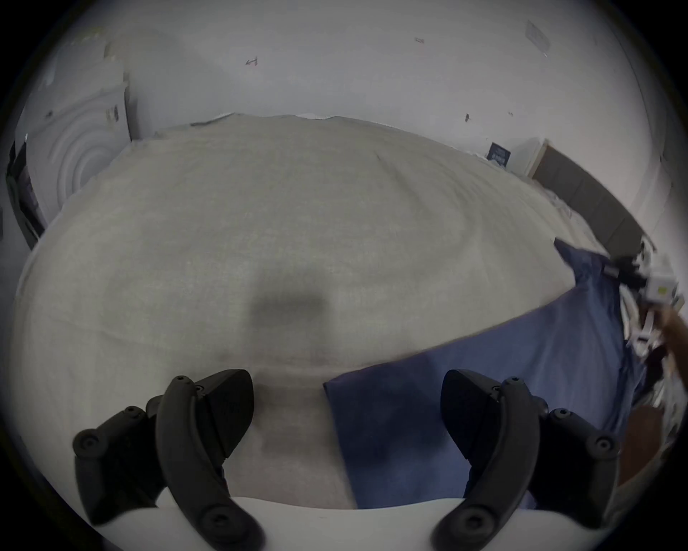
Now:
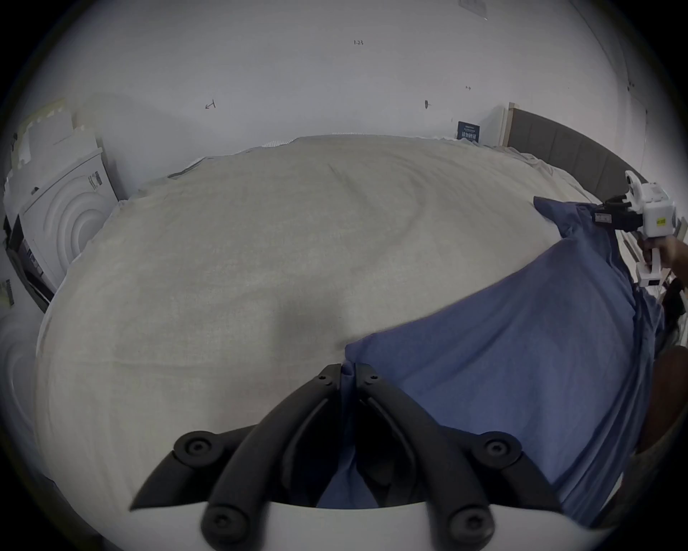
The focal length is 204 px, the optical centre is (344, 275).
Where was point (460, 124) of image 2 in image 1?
[493, 145]
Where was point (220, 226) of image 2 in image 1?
[254, 186]
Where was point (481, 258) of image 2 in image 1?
[517, 287]
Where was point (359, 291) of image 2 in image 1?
[421, 298]
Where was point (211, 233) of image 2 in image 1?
[243, 192]
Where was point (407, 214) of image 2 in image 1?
[457, 226]
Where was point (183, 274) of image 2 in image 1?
[203, 233]
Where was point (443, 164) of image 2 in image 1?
[481, 182]
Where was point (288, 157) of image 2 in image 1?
[328, 133]
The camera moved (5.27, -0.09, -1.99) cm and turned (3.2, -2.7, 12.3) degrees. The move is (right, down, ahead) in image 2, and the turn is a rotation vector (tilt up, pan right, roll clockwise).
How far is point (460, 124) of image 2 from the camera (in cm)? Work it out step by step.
Match in image 1: (493, 145)
Lens distortion: too large to triangulate
Estimated depth: about 78.3 cm
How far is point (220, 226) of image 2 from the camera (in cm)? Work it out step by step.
Match in image 1: (254, 186)
Lens distortion: too large to triangulate
Estimated depth: about 23.0 cm
